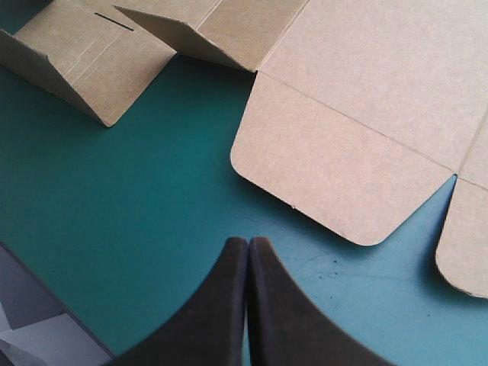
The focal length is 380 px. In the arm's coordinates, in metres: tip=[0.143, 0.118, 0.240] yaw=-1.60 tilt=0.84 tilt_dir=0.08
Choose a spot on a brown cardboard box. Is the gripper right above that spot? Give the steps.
Brown cardboard box: at (92, 59)
Where the gripper would land: (269, 315)
Gap right in the image ≈ -0.174 m
Gap up in the image ≈ 0.238 m
Image right, in the arm's axes = (cos(yaw), sin(yaw)) = (cos(-1.60), sin(-1.60)) = (-0.029, -1.000)
Image up, in the arm's axes = (-sin(yaw), cos(yaw)) = (1.000, -0.029)
Move = gap right * image right + gap up * image up = -0.174 * (-0.029, -1.000) + 0.238 * (1.000, -0.029) = (0.243, 0.167) m
Target = tip + move = (0.143, 0.118) + (0.243, 0.167) = (0.386, 0.285) m
Length of the move = sqrt(0.243^2 + 0.167^2) = 0.295 m
Lined up (within 0.02 m)? 0.295 >= 0.02, so no
